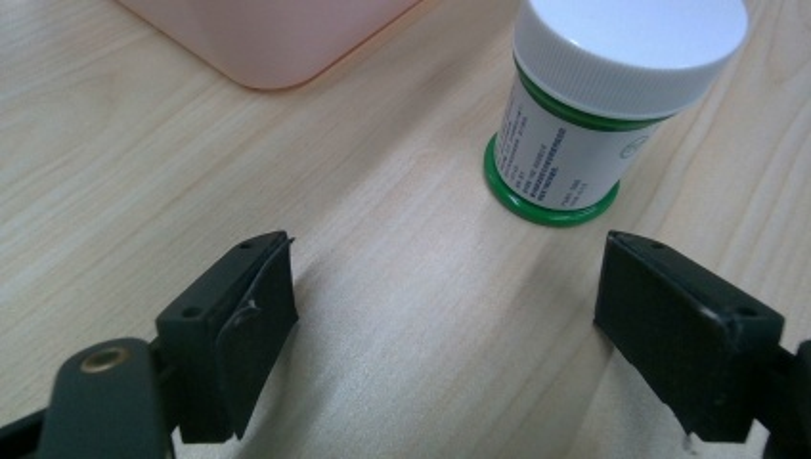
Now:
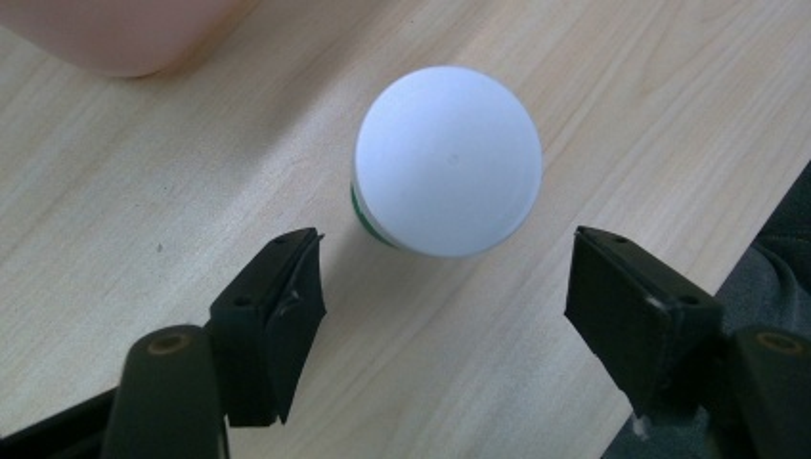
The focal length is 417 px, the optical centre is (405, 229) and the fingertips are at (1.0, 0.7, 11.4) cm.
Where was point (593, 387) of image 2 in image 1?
out of view
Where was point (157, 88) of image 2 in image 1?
[293, 102]
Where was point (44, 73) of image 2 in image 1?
[204, 96]
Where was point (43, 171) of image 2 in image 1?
[181, 165]
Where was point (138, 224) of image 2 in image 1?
[261, 207]
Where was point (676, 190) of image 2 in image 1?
out of view
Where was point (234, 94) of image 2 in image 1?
[362, 102]
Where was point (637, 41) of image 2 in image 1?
[748, 46]
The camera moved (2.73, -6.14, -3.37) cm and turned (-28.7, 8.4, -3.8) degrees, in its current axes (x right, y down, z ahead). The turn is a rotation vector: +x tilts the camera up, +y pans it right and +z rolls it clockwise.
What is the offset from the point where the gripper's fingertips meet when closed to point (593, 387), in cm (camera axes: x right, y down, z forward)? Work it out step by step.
Match in image 1: out of view, so can't triangulate
Depth ≈ 15.1 cm
Right of the camera = (x - centre x) * depth / focal length = (593 - 405) * 15.1 / 417 = 6.8 cm
Down from the camera = (y - centre y) * depth / focal length = (387 - 229) * 15.1 / 417 = 5.7 cm
Offset = (right, down, depth) - fingertips = (6.8, 5.7, 15.1) - (1.0, 0.7, 11.4) = (5.8, 5.0, 3.7) cm
Between the fingers? no
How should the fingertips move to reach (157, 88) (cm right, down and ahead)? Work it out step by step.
Match in image 1: (293, 102)
Lens distortion: small
Without the rotation = (293, 102) rotated by (28.7, -8.4, 3.8) degrees = (185, -235)
Parallax in y = -235 - 88 = -323 px
Pixels from centre = -235 - 229 = -464 px
Depth = (focal length * move down - pixels from centre * move ahead) / parallax = (417 * (-6.14) - (-464) * (-3.37)) / (-323) = (-2560.38 - 1563.68) / (-323) = -4124.06 / (-323) = 12.8 cm
Right of the camera = (x - centre x) * depth / focal length = (157 - 405) * 12.8 / 417 = -7.6 cm
Down from the camera = (y - centre y) * depth / focal length = (88 - 229) * 12.8 / 417 = -4.3 cm
Offset = (right, down, depth) - fingertips = (-7.6, -4.3, 12.8) - (1.0, 0.7, 11.4) = (-8.6, -5.0, 1.4) cm
Between the fingers? no
